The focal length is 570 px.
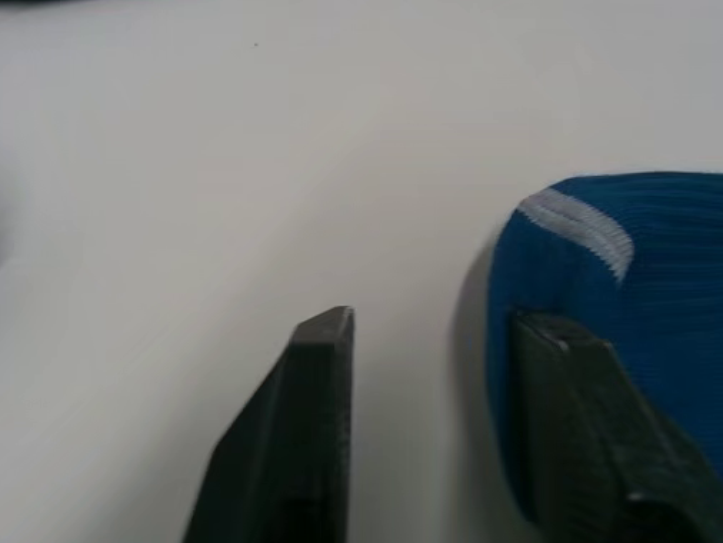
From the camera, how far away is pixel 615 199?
10.8 centimetres

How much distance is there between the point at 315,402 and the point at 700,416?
67mm

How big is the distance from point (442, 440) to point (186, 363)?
0.048m

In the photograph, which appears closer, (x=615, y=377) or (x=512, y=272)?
(x=615, y=377)

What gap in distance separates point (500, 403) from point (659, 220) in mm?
49

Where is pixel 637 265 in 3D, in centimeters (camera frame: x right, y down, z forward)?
(5.2, -0.1, 10.4)

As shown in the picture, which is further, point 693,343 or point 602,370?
point 693,343

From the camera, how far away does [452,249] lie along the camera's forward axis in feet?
0.388

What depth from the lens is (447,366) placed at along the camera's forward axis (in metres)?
0.102

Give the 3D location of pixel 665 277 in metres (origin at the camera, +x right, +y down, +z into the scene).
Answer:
(0.057, 0.001, 0.105)

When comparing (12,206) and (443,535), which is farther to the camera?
(12,206)

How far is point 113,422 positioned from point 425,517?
5.5cm

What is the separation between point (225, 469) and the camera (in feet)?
0.210

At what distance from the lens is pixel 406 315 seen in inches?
4.28

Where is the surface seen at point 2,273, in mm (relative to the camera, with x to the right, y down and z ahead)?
(-73, 0, 117)

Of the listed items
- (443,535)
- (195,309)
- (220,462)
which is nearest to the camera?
(220,462)

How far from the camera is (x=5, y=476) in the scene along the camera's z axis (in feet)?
0.301

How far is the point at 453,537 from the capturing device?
85mm

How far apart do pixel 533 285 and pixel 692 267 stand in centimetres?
3.3

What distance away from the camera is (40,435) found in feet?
0.315

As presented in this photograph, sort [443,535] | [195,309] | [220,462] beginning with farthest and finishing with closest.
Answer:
[195,309], [443,535], [220,462]

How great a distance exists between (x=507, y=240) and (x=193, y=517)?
2.85 inches

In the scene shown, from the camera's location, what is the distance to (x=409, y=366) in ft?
0.335
